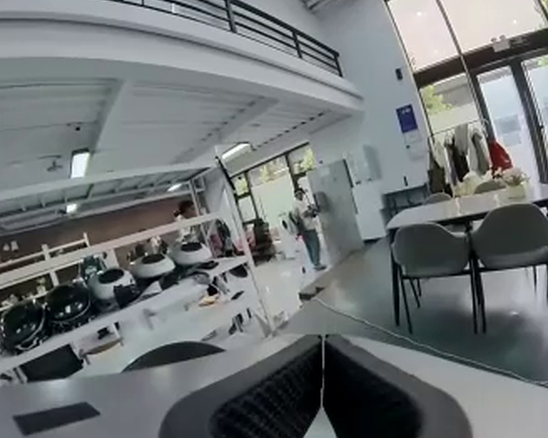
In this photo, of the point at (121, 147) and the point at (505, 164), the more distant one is the point at (121, 147).
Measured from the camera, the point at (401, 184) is 4.13 meters away.
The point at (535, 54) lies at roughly 2.22 meters from the camera.
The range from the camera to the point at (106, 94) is 2.28 meters.
